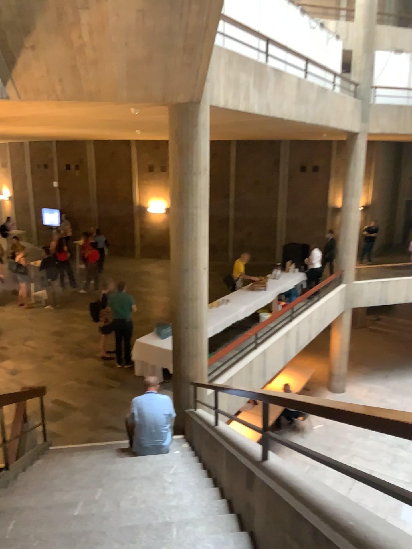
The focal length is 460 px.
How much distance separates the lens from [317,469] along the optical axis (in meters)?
2.31

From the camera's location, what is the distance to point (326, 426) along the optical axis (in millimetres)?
2359

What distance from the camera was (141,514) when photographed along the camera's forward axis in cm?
319

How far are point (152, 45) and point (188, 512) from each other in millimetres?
4137

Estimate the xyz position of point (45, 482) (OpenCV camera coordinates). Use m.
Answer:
(-1.45, 1.94, 4.18)

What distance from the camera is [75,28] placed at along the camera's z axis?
4316mm

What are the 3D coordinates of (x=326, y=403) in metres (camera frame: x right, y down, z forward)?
(0.46, 0.51, 1.73)

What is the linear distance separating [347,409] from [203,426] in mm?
3164

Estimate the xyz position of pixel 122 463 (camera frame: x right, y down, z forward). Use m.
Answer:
(-0.85, 2.01, 4.75)

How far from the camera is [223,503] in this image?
11.0ft

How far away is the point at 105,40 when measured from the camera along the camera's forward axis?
14.6ft

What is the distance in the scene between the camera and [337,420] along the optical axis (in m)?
1.60

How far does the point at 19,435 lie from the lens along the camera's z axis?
4805mm

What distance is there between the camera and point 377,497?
5.82ft

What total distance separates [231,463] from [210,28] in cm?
394
